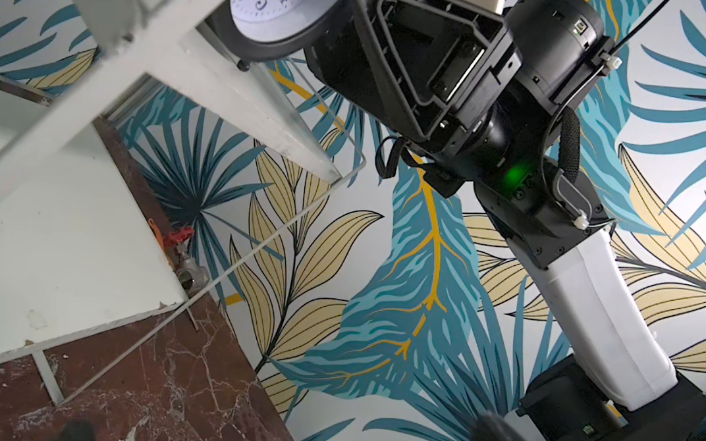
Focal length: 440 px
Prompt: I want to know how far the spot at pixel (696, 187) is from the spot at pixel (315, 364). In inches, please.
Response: about 26.0 inches

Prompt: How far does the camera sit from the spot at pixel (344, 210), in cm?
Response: about 82.3 centimetres

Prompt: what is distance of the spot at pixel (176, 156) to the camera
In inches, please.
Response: about 34.0 inches

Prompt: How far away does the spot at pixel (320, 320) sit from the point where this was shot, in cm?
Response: about 83.0 centimetres

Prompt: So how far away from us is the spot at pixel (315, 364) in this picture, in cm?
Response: about 83.2 centimetres

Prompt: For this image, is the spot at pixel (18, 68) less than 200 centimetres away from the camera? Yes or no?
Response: yes

